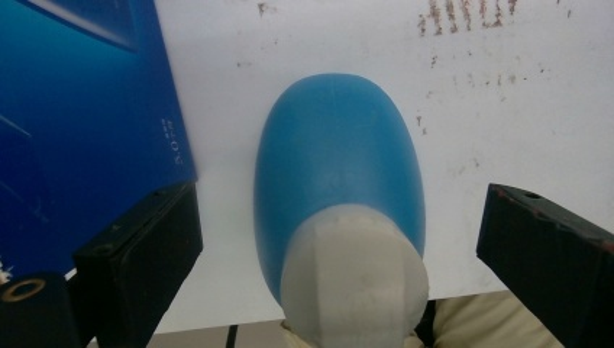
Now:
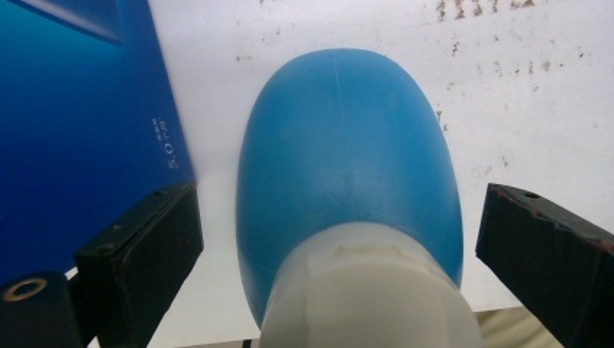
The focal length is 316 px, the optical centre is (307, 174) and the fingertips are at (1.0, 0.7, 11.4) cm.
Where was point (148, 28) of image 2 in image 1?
[156, 35]
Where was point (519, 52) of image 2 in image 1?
[489, 66]
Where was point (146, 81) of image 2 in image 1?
[156, 85]
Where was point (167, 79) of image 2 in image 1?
[172, 81]
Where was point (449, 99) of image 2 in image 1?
[428, 106]
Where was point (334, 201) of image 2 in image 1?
[332, 189]
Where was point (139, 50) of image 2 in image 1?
[150, 57]
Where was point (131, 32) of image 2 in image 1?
[144, 42]
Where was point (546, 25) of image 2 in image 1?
[512, 43]
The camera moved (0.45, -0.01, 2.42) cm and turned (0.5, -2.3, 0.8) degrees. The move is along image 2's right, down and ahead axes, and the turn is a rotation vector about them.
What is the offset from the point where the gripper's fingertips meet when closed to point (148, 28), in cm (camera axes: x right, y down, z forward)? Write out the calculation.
Match in image 1: (156, 35)
Lens distortion: small
Without the rotation = (156, 35) rotated by (-0.5, 2.3, -0.8) degrees = (170, 43)
Disparity in x = 170 - 148 = 22 px
Pixels from centre = 170 - 307 = -137 px
Depth = (focal length * move right - pixels from centre * move ahead) / disparity = (316 * 0.45 - (-137) * 2.42) / 22 = (142.2 - (-331.54)) / 22 = 473.74 / 22 = 21.5 cm
Right of the camera ~ -10.9 cm
Down from the camera ~ -10.1 cm
Offset = (right, down, depth) - fingertips = (-10.9, -10.1, 21.5) - (1.0, 0.7, 11.4) = (-11.9, -10.8, 10.1) cm
Between the fingers? no
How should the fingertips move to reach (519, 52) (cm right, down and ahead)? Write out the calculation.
Match in image 1: (489, 66)
Lens distortion: small
Without the rotation = (489, 66) rotated by (-0.5, 2.3, -0.8) degrees = (504, 64)
Disparity in x = 504 - 519 = -15 px
Pixels from centre = 504 - 307 = 197 px
Depth = (focal length * move right - pixels from centre * move ahead) / disparity = (316 * 0.45 - 197 * 2.42) / (-15) = (142.2 - 476.74) / (-15) = -334.54 / (-15) = 22.3 cm
Right of the camera ~ 15.2 cm
Down from the camera ~ -8.7 cm
Offset = (right, down, depth) - fingertips = (15.2, -8.7, 22.3) - (1.0, 0.7, 11.4) = (14.2, -9.4, 10.9) cm
Between the fingers? no
